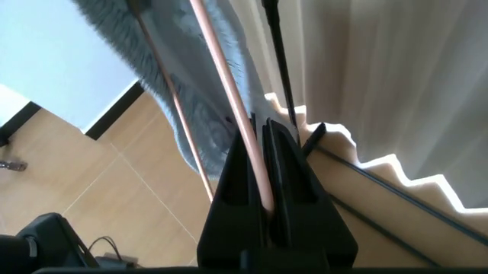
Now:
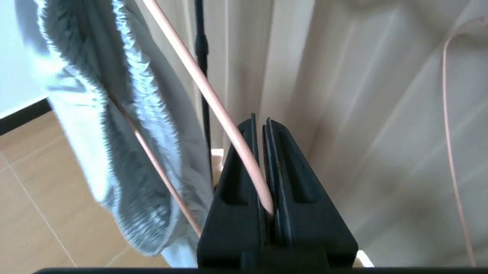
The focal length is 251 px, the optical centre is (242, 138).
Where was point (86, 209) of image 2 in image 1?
[186, 183]
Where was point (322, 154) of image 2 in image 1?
[445, 94]
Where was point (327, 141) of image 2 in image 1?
[454, 76]
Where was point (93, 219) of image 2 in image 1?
[194, 192]
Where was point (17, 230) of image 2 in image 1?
[140, 205]
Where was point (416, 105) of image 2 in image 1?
out of view
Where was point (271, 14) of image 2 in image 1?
out of view
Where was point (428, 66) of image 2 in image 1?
out of view
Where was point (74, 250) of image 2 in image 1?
[185, 220]
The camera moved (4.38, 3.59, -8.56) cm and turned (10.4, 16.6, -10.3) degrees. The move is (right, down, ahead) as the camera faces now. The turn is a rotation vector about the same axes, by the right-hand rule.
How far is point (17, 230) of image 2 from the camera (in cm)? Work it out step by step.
In image 1: (140, 205)
Lens distortion: small
Without the rotation = (140, 205) rotated by (-10.4, -16.6, 10.3) degrees = (10, 244)
Shift in y = 244 - 230 = 14 px
Pixels from centre = 244 - 138 = 106 px
Depth = (focal length * move down - pixels from centre * move ahead) / shift = (251 * 3.59 - 106 * (-8.56)) / 14 = (901.09 - (-907.36)) / 14 = 1808.45 / 14 = 129.2 cm
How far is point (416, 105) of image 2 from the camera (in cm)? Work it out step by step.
In image 1: out of view, so can't triangulate
Depth by eye: about 55.2 cm
